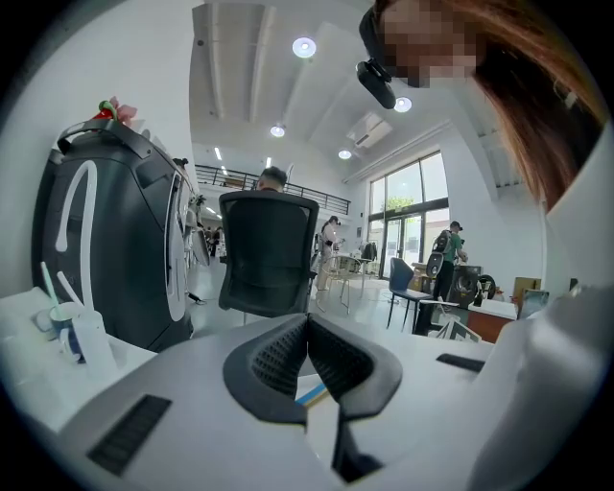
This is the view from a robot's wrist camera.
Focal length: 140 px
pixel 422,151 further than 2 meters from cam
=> yep
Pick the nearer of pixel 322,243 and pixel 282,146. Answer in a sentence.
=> For pixel 322,243 versus pixel 282,146, closer to the camera is pixel 322,243.
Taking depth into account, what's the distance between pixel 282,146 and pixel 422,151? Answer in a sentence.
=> Measured in 3D, the distance from pixel 282,146 to pixel 422,151 is 5.50 meters.
